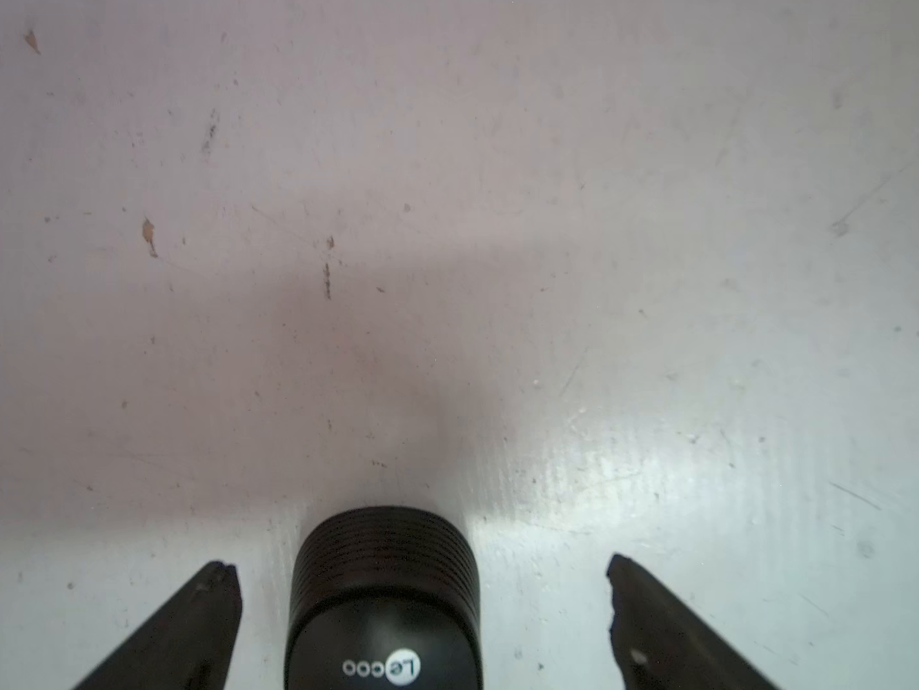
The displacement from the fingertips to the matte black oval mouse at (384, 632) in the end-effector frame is 0.9 centimeters left, 3.0 centimeters down and 0.9 centimeters forward.
